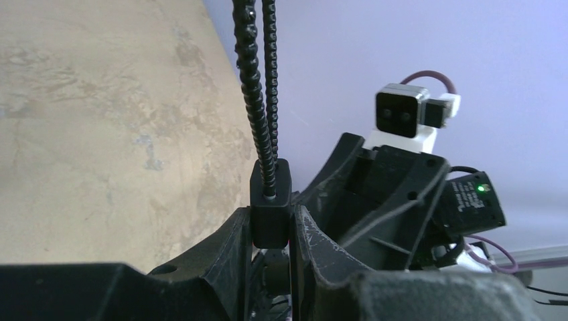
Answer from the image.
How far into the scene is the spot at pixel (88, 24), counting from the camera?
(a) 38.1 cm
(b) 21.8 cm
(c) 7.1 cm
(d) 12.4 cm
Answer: a
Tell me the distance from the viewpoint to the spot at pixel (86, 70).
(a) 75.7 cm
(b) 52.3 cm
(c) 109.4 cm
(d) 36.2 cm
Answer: d
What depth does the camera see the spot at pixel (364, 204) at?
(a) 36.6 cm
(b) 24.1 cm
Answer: b
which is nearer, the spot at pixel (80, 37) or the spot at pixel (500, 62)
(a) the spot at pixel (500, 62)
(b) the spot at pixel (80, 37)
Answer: b
